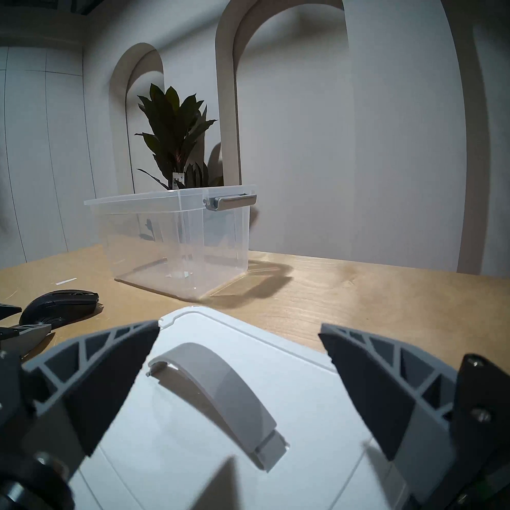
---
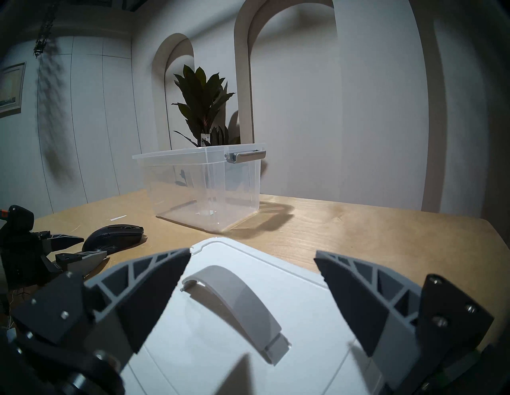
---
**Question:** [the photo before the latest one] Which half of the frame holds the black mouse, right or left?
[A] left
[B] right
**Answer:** A

